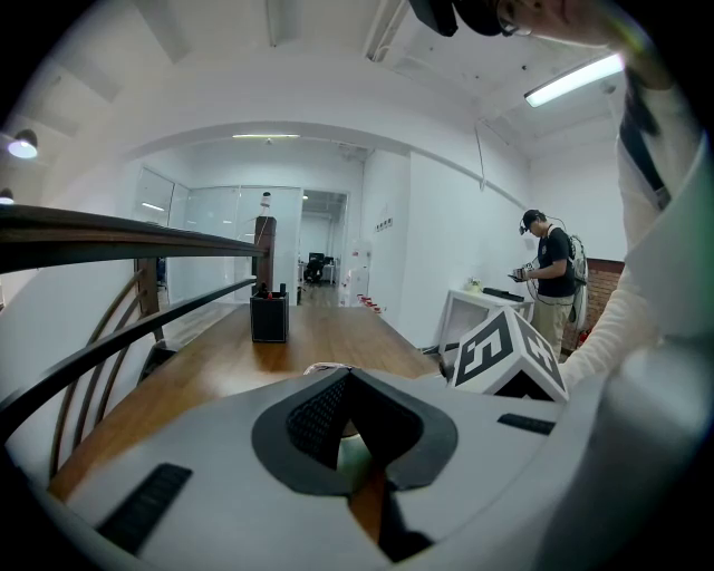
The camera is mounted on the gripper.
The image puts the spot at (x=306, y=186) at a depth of 3.01 m.
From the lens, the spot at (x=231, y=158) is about 2.48 m away.
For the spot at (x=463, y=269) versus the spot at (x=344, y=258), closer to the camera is the spot at (x=463, y=269).
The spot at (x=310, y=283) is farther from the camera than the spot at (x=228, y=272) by 2.57 m.
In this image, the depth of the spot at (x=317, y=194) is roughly 3.55 m.
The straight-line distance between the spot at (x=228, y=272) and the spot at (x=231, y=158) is 2.38 m.
